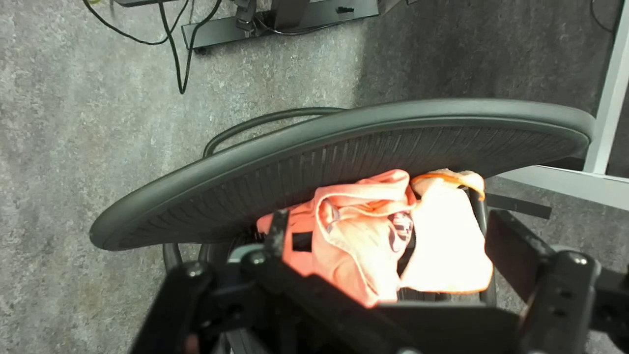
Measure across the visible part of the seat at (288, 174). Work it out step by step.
Real span ≈ 43.6 cm
Edge pixels: (95, 221), (568, 107)
Span in pixels = sqrt((568 - 95)^2 + (221 - 107)^2) = 487 px
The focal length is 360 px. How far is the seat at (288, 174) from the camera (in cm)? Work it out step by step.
Depth = focal length * real span / span in pixels = 360 * 43.6 / 487 = 32.2 cm
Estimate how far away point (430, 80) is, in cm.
128.3
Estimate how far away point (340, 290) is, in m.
0.093
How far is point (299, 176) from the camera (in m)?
0.341
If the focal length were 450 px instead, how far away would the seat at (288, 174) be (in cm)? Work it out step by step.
Depth = focal length * real span / span in pixels = 450 * 43.6 / 487 = 40.3 cm
